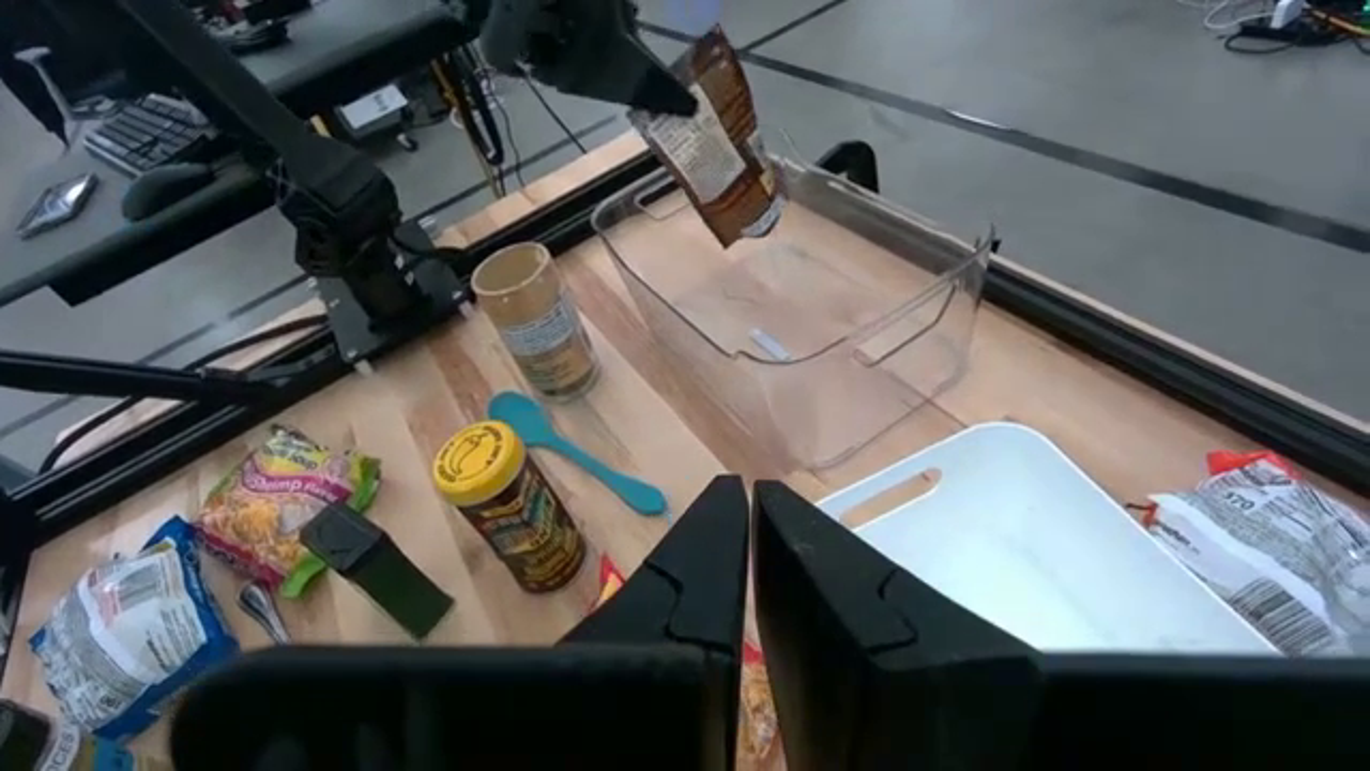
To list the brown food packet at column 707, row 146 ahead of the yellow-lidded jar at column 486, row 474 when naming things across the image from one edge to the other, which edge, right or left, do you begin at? right
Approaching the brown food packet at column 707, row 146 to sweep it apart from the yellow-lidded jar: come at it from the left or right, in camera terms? left
